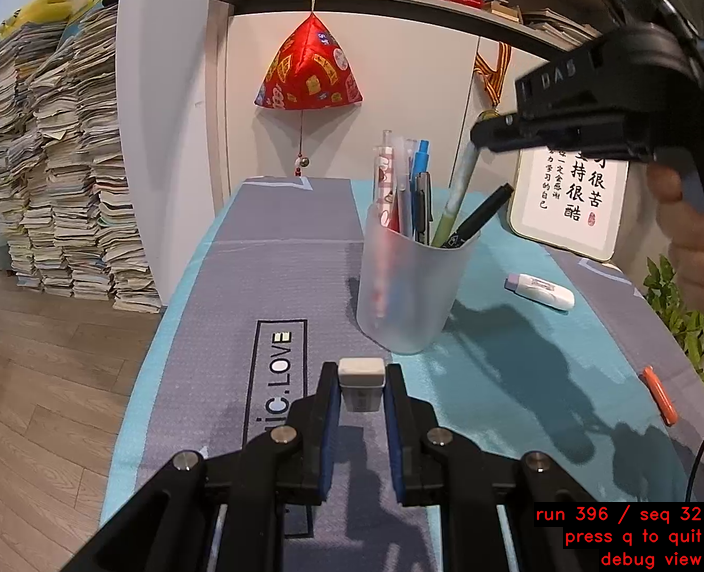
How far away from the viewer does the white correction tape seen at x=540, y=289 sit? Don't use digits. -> Twenty-nine centimetres.
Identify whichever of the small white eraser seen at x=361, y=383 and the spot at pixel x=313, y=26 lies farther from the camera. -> The spot at pixel x=313, y=26.
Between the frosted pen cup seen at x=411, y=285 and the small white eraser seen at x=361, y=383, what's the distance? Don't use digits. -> Ten centimetres.
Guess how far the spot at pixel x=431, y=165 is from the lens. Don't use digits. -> Sixty-nine centimetres.
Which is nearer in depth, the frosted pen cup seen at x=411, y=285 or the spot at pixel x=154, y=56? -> The frosted pen cup seen at x=411, y=285.
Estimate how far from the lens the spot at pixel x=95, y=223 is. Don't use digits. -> Seventy-five centimetres.
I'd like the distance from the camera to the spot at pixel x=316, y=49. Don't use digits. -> Forty-three centimetres.
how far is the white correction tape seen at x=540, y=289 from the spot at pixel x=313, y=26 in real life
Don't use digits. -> Fifty-seven centimetres.
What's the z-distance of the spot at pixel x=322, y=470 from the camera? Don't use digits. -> Seven centimetres.
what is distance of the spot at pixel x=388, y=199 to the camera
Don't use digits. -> Twenty-one centimetres.
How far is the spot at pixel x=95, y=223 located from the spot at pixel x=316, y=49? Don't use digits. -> Eighty-two centimetres.
